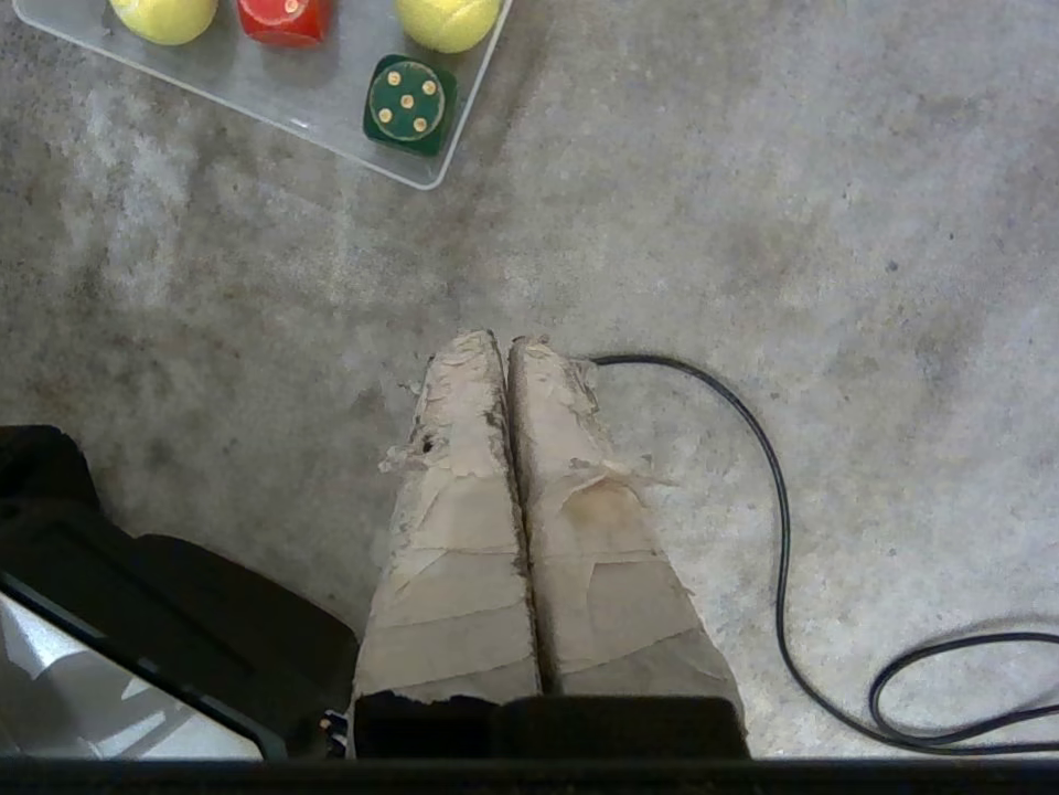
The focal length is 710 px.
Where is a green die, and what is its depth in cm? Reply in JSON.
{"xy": [412, 97], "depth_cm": 42.2}
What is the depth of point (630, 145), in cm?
47.1
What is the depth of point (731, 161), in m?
0.471
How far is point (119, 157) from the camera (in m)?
0.488
